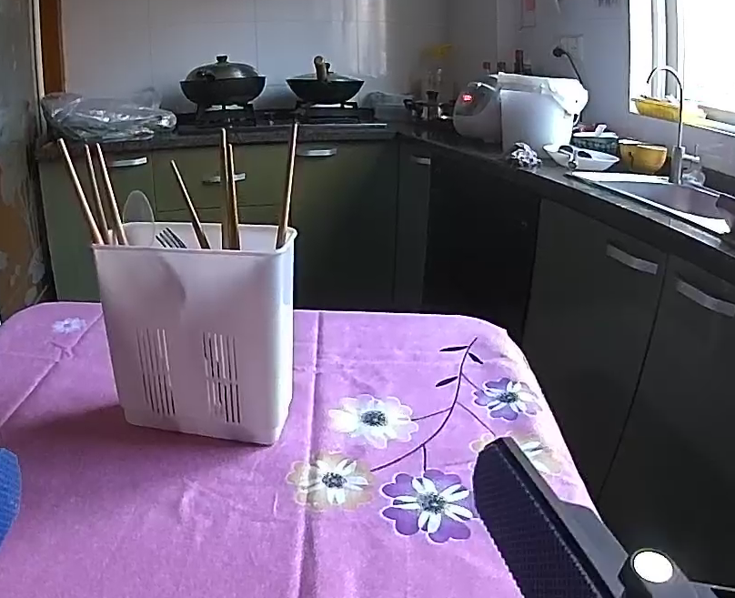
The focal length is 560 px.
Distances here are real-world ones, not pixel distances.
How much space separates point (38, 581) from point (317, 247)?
5.905ft

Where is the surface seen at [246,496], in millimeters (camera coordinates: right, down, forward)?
(-79, 136, 363)

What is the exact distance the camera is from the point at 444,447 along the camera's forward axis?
42.8 centimetres

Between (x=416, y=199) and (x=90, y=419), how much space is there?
156.6 cm

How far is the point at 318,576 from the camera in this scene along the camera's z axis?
0.992ft

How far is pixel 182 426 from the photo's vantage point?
16.37 inches

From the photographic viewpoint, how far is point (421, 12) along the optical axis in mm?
2349

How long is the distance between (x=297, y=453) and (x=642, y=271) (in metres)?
0.737

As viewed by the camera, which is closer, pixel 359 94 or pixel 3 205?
pixel 3 205

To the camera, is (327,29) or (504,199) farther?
(327,29)

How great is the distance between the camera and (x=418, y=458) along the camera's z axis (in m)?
0.415

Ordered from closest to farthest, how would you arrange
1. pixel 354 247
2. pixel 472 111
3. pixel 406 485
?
pixel 406 485, pixel 472 111, pixel 354 247

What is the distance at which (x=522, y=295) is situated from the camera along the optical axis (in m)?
1.303

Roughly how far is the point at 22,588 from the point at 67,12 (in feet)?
7.755

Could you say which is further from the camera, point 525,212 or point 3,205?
point 3,205

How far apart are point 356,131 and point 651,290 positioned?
1293 mm

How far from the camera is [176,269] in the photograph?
359 millimetres

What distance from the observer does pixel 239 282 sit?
360mm

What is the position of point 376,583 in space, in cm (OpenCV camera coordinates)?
(1.2, 16.6, 30.0)

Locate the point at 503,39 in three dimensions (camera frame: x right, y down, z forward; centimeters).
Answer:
(58.7, -101.2, 203.3)

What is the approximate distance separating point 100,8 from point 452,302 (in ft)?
5.972

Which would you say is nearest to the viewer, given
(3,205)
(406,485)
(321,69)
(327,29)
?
(406,485)

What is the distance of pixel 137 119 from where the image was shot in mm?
1762
